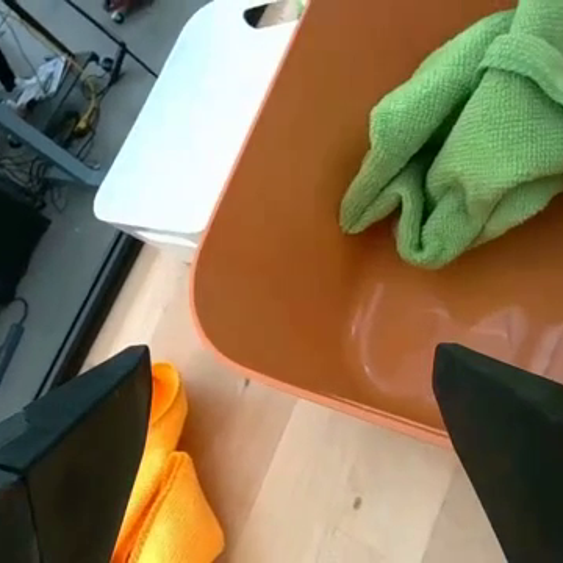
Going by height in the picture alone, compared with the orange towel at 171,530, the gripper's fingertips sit higher.
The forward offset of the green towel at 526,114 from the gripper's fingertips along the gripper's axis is 119 mm.
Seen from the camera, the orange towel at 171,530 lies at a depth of 266 mm.
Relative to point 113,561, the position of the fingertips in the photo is higher.
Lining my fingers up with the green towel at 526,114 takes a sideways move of 104 mm to the right.
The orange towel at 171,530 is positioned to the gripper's left.
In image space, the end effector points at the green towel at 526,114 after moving up.
